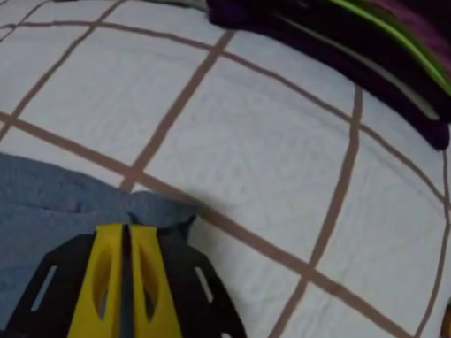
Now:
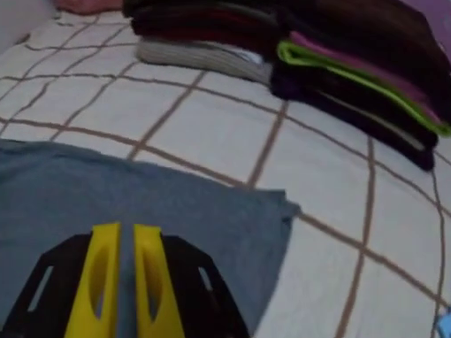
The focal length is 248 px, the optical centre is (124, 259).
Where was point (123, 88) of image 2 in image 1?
[18, 39]
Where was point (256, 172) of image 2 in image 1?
[153, 144]
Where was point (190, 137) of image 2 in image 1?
[73, 99]
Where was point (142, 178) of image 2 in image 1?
[2, 172]
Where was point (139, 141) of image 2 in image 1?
[11, 114]
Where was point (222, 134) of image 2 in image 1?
[116, 88]
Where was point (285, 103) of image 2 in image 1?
[227, 34]
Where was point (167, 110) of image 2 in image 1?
[55, 62]
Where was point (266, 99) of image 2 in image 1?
[199, 29]
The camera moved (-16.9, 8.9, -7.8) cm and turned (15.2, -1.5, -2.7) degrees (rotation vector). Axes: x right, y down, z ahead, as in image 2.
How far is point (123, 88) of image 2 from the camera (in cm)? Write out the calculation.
In image 1: (18, 39)
Lens distortion: too large to triangulate
Depth by eye ~ 51.0 cm
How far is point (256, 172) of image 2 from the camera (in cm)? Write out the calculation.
In image 1: (153, 144)
Lens distortion: too large to triangulate
Depth by eye ~ 34.9 cm
